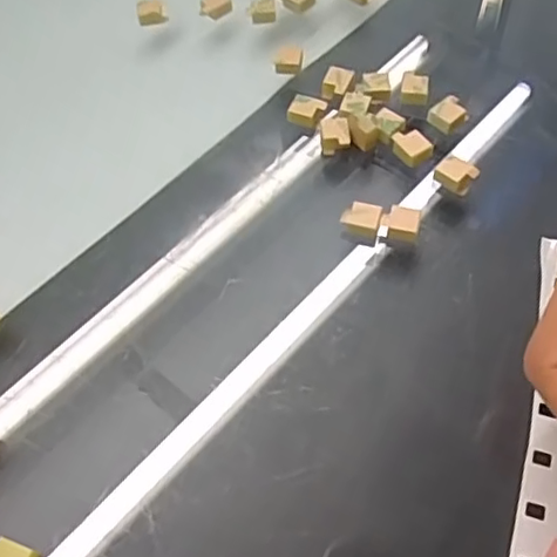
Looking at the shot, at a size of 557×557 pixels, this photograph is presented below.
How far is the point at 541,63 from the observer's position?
1.250 meters

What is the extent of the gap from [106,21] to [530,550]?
3.062 ft

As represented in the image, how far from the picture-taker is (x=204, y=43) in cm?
29.4

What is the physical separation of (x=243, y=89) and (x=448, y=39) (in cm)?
102.3

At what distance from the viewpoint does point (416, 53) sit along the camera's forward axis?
1191mm

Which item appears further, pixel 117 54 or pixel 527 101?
pixel 527 101

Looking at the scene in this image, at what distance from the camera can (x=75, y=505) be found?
87.9cm

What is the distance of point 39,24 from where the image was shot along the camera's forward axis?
93.6cm

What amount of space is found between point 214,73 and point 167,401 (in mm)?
759

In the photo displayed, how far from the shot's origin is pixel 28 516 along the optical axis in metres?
0.833

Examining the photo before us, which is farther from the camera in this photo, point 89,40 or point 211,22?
point 89,40

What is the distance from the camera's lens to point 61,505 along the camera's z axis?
86.5 centimetres

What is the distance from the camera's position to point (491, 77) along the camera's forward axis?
49.60 inches

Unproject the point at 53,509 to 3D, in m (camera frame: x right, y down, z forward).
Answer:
(-0.282, 0.290, 0.854)

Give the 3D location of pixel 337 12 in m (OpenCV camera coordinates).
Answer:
(0.026, -0.117, 0.299)

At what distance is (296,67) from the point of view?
0.883 feet

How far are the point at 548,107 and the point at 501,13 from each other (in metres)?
0.187

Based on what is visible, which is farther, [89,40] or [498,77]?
[498,77]

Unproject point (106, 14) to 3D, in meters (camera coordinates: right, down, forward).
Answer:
(-0.237, -0.363, 0.941)

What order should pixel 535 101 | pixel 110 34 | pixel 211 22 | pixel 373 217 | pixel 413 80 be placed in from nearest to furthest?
pixel 373 217 < pixel 413 80 < pixel 211 22 < pixel 110 34 < pixel 535 101

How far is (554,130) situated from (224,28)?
3.216 ft

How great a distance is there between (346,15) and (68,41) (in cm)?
77.0

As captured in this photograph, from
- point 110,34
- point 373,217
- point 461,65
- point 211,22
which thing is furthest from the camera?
point 461,65
